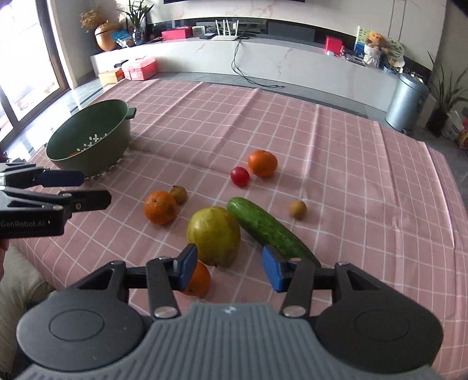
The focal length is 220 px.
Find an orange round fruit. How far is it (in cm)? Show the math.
Position in the image: (161, 209)
Edges: (144, 212), (176, 203)
Apparent size = sqrt((176 - 144)^2 + (212 - 203)^2) = 33 px
Real size ≈ 4.6 cm
Distance from the camera = focal length * real size / apparent size = 220 * 4.6 / 33 = 30.7 cm
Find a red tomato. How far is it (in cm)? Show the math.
Position in the image: (239, 176)
Edges: (232, 169), (247, 184)
Apparent size = sqrt((247 - 232)^2 + (184 - 169)^2) = 21 px
Real size ≈ 3.2 cm
Distance from the camera = focal length * real size / apparent size = 220 * 3.2 / 21 = 33.5 cm
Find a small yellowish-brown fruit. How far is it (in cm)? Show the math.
Position in the image: (298, 209)
Edges: (298, 200), (298, 219)
Apparent size = 219 - 200 = 19 px
Real size ≈ 2.7 cm
Distance from the camera = focal length * real size / apparent size = 220 * 2.7 / 19 = 31.3 cm
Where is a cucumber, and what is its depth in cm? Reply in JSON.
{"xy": [252, 218], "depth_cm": 26.8}
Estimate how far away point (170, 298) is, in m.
0.066
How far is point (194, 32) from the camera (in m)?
1.573
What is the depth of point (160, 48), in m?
1.568
